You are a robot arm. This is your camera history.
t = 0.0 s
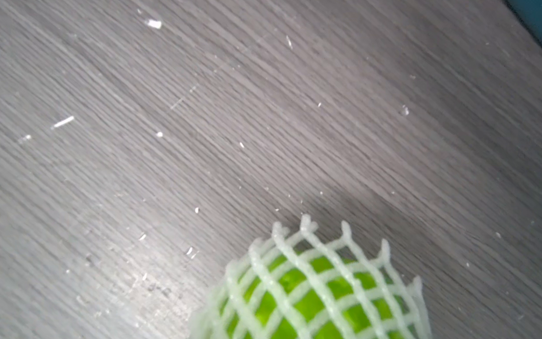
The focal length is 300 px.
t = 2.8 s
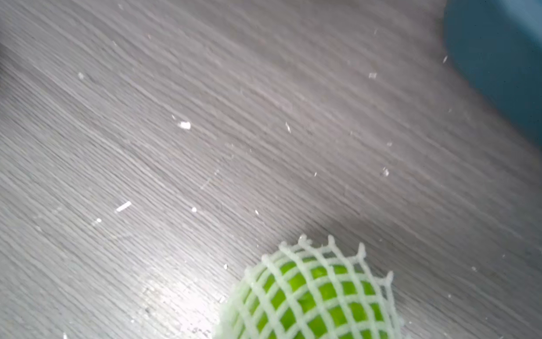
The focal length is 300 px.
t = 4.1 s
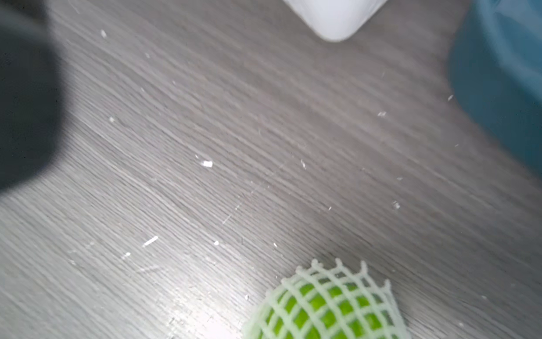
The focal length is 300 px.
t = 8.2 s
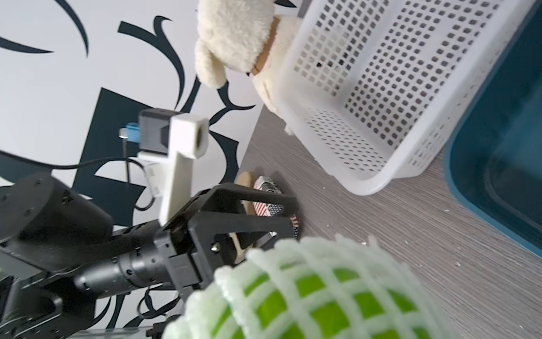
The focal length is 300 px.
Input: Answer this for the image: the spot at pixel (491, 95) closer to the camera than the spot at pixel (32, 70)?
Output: Yep
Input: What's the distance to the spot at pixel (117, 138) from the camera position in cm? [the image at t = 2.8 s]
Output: I'd say 19.2 centimetres.
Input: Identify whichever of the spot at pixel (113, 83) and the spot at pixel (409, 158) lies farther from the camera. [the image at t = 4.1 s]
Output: The spot at pixel (113, 83), it's more distant.
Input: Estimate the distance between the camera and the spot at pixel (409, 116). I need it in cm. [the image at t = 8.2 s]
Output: I'd estimate 36.6 centimetres.
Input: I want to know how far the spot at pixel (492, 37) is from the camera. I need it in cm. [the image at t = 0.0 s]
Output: It's roughly 12.6 centimetres from the lens.
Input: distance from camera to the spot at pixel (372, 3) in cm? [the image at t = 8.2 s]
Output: The camera is 40.4 centimetres from the spot at pixel (372, 3).
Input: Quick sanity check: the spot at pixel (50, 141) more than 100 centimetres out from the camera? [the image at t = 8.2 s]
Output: Nope
